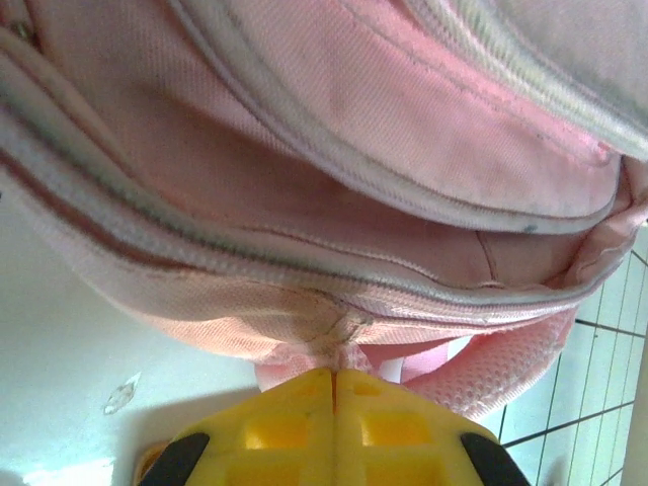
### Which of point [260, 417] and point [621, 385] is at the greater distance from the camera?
Point [621, 385] is more distant.

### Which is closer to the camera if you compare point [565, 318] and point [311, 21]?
Closer: point [311, 21]

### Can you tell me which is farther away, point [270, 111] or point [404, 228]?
The more distant is point [404, 228].

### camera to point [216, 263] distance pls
Point [216, 263] sits about 0.078 m away.

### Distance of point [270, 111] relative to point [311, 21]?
I get 0.022 m.

